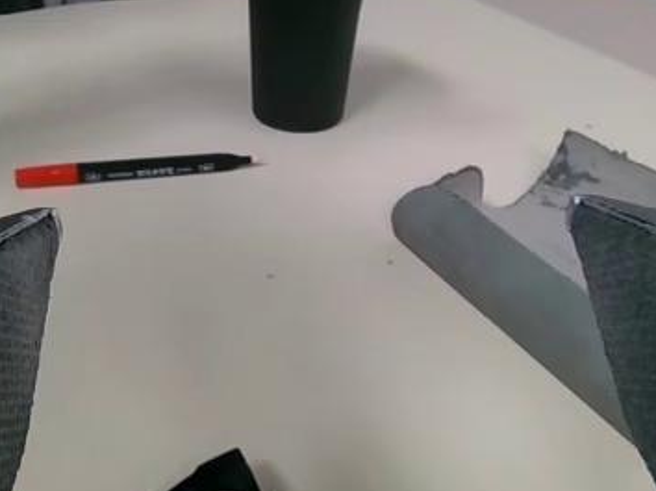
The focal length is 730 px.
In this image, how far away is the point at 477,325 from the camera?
31.3 cm

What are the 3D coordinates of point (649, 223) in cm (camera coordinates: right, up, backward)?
(3.7, 0.3, -9.0)

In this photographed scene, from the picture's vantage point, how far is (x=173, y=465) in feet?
0.780

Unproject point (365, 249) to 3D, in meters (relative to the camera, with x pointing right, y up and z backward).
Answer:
(0.017, -0.001, -0.352)

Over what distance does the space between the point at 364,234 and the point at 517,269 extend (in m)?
0.085

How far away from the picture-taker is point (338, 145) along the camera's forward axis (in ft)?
1.438

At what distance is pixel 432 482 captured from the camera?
9.59 inches

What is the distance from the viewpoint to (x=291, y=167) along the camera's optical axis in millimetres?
412

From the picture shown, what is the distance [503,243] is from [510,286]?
1.8 cm

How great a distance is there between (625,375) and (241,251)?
0.850 feet

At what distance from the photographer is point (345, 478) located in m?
0.241

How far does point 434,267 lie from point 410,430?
0.097m

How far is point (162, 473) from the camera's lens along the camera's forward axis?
0.235 m

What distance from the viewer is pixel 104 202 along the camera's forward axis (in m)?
0.367

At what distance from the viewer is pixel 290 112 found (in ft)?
1.451

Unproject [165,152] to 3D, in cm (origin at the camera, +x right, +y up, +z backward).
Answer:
(-9.4, 5.4, -41.6)

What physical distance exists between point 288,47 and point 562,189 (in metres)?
0.168
